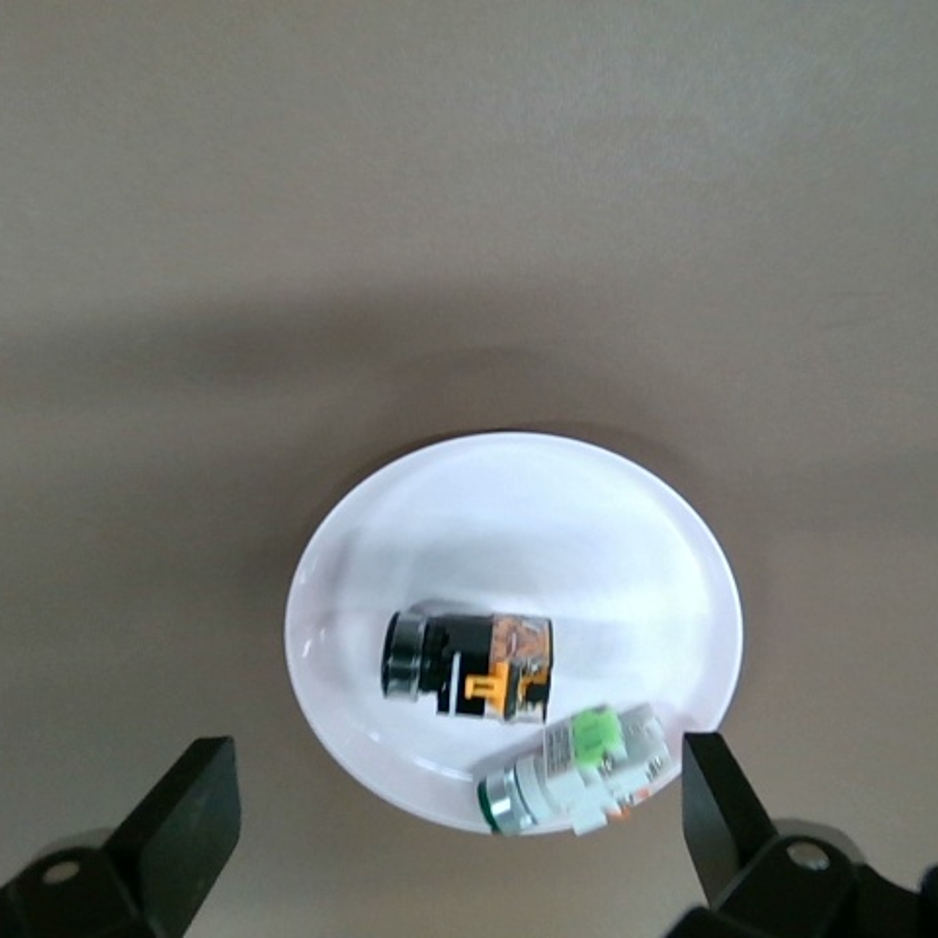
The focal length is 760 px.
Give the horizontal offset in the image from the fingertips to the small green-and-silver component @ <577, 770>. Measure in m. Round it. 0.04m to the right.
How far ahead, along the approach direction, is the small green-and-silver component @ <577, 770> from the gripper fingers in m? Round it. 0.13m.
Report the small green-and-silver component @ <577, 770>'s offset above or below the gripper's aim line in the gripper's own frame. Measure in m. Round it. 0.08m down.
